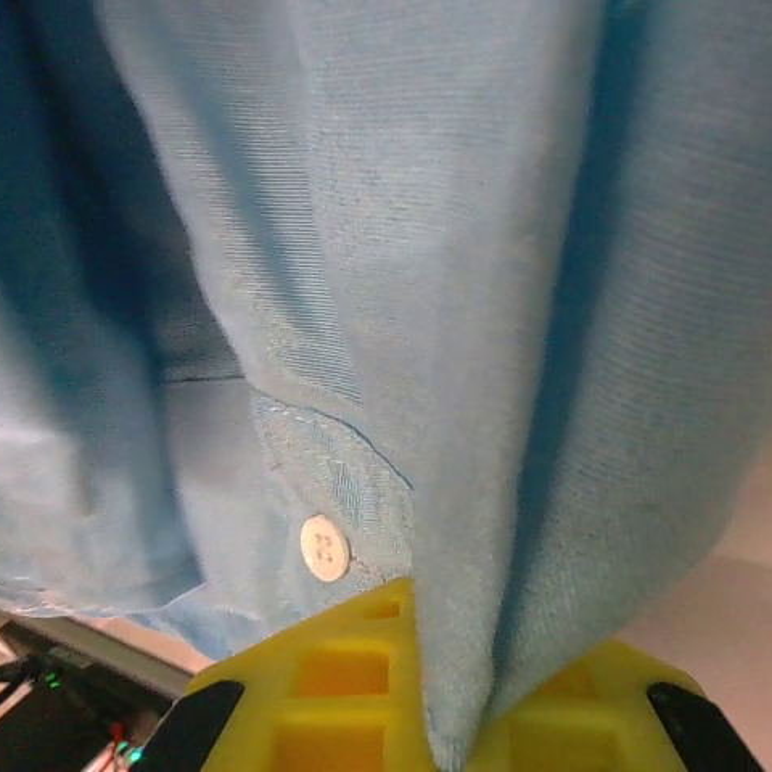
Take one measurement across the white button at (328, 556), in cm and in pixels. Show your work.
True size ≈ 1.6 cm
Opposite edges: (309, 518), (339, 578)
Apparent size = √((339 - 309)² + (578 - 518)²) = 67 px
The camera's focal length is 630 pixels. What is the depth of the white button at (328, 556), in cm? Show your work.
Depth = focal length × true size / apparent size = 630 × 1.6 / 67 = 15.0 cm
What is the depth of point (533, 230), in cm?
6.8
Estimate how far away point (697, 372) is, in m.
0.06
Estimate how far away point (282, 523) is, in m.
0.16
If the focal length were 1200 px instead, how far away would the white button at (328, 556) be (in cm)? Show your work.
Depth = focal length × true size / apparent size = 1200 × 1.6 / 67 = 28.7 cm
